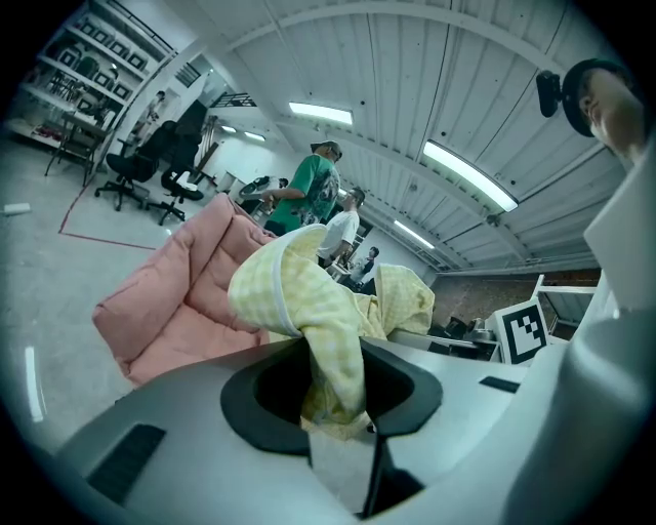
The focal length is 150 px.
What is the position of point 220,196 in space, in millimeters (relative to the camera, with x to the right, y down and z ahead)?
(-499, -300, 598)

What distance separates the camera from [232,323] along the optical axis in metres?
0.583

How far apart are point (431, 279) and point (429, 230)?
5.489ft

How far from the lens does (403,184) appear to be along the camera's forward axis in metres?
2.796

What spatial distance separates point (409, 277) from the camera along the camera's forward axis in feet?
0.560

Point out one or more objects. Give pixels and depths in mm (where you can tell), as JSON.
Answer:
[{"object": "cloth", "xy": [306, 307], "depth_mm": 97}, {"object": "seat", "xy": [173, 298]}]

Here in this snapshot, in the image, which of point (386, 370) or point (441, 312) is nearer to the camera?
point (386, 370)

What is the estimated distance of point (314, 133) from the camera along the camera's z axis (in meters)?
2.888

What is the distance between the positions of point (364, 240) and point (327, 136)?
3.093m

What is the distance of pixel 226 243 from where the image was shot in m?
0.632

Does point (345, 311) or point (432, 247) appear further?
point (432, 247)

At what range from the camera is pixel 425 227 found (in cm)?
361.5

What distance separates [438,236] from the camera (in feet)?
11.634

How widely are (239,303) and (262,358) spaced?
4.5 centimetres

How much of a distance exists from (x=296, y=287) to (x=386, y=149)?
2.972 m

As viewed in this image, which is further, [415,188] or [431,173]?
[415,188]

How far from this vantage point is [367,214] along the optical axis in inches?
177.68

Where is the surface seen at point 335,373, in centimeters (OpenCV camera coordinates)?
(0.4, 6.7, 8.1)
